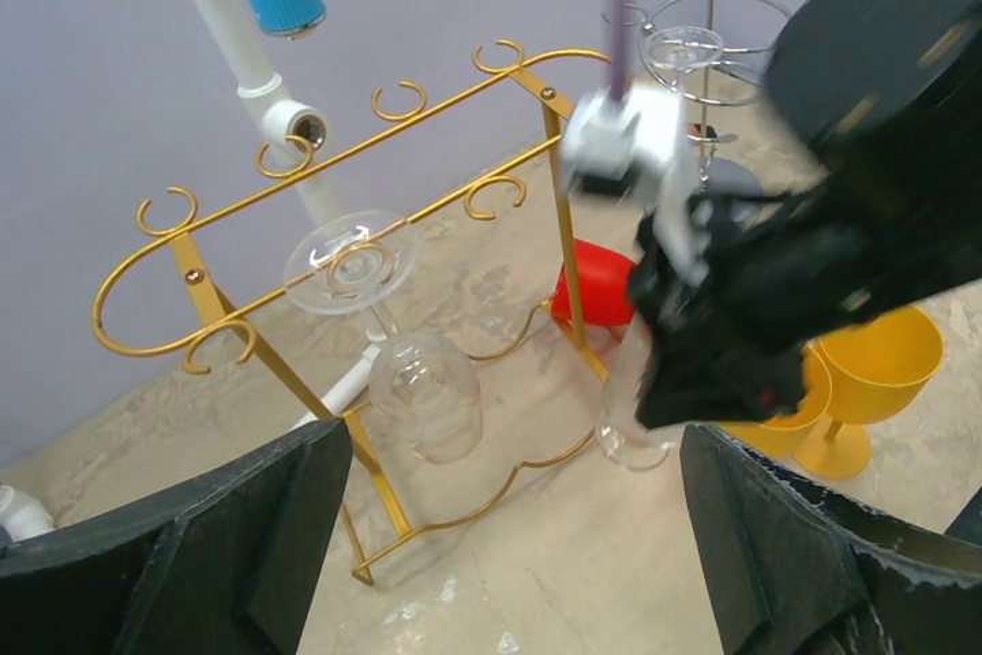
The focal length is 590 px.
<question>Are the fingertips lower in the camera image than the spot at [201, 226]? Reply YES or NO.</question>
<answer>YES</answer>
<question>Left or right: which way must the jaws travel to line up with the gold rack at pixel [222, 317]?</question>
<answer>left</answer>
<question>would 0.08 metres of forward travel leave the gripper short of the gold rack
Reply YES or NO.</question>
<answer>YES</answer>
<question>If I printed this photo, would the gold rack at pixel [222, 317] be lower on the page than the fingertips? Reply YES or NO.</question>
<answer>NO</answer>
